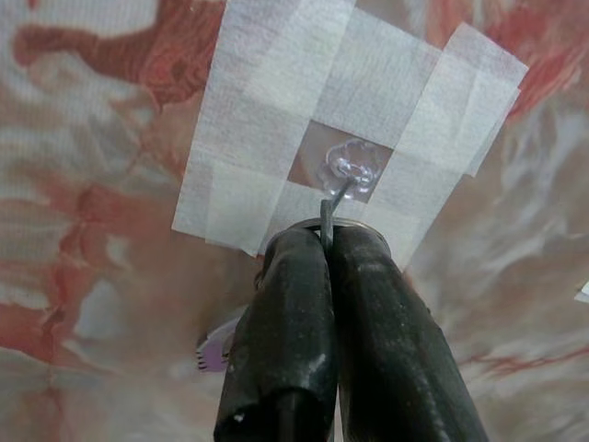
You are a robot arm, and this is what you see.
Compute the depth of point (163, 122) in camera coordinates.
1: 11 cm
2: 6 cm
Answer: 1
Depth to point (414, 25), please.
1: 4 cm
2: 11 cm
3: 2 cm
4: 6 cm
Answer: 2
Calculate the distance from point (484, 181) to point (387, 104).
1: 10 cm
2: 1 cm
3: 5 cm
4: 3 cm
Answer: 3
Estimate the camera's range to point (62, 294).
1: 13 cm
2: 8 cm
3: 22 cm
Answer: 1
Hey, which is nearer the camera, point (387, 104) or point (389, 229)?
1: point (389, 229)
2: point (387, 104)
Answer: 2
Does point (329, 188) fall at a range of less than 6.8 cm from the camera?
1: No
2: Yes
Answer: 1
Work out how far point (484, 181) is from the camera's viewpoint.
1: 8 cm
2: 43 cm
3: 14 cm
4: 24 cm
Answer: 3
